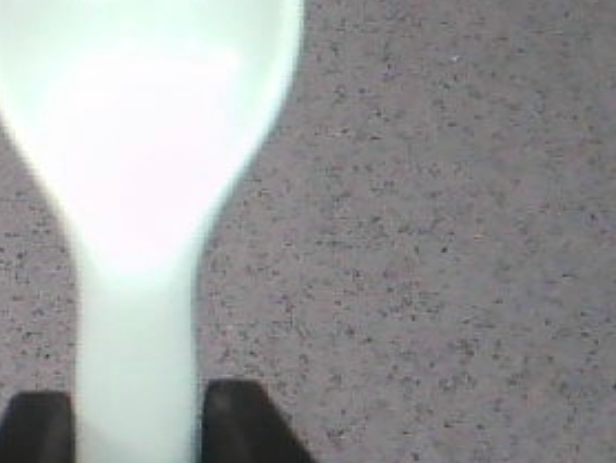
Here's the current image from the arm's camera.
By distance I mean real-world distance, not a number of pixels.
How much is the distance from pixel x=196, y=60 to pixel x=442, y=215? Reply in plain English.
Roughly 39.8cm.

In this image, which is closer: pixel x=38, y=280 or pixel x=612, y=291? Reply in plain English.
Pixel x=38, y=280 is closer.

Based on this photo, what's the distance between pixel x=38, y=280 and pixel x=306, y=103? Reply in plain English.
17.4cm

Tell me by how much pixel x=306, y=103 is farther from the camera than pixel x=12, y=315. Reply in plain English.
It's 11.4cm farther away.

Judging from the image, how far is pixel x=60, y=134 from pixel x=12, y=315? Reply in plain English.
Estimated: 32.1cm.

